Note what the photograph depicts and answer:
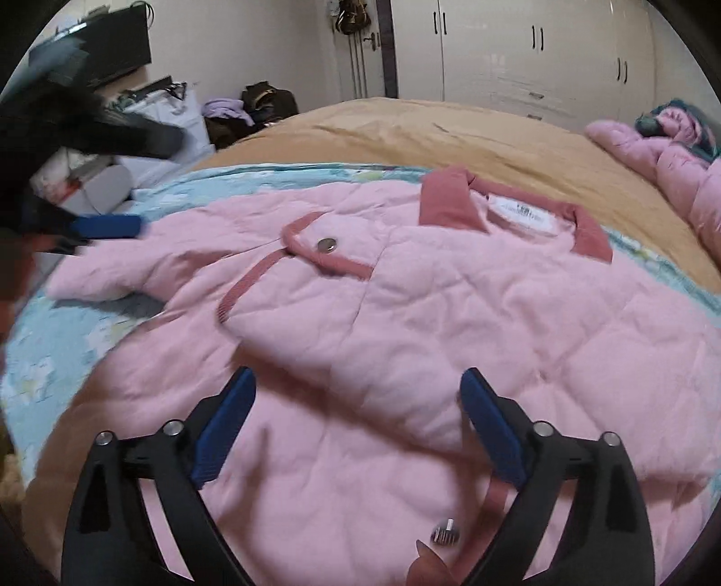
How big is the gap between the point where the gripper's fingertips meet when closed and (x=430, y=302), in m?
0.053

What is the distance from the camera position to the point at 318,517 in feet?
0.332

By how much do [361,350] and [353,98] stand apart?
3246 mm

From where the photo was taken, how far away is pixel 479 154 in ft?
1.542

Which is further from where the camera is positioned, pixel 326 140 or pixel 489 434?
pixel 326 140

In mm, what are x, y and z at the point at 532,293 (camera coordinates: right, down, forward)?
(101, -2, 138)

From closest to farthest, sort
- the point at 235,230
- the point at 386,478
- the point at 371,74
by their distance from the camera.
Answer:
the point at 386,478 < the point at 235,230 < the point at 371,74

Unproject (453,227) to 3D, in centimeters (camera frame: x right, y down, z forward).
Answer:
(8.5, -6.2, 23.2)

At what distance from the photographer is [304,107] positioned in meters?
2.354

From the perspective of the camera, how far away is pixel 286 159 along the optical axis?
51.0cm

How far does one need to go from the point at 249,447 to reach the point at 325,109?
1.271 m

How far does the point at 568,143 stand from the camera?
0.708 metres

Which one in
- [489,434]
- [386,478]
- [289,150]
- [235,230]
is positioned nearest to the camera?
[489,434]

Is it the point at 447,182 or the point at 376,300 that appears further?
the point at 447,182

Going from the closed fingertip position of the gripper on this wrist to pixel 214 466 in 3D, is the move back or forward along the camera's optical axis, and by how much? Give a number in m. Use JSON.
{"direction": "back", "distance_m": 0.063}

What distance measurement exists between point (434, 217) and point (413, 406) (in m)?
0.182

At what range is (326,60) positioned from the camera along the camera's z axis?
2.270m

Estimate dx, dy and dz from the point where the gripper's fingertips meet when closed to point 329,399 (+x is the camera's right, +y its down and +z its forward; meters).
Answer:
(-0.018, 0.022, 0.021)

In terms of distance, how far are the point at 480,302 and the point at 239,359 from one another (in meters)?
0.153

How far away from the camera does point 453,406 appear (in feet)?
0.363

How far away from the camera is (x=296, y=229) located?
0.203m

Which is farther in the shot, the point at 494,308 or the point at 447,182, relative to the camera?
the point at 447,182

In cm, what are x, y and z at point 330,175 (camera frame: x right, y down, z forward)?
(-4.4, -19.0, 40.3)

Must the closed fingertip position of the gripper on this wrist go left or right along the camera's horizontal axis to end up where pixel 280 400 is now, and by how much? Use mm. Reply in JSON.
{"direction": "left", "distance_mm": 47}

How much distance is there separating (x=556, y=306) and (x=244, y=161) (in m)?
0.637

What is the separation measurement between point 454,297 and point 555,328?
0.205 feet

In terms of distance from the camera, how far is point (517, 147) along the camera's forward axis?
55.0cm
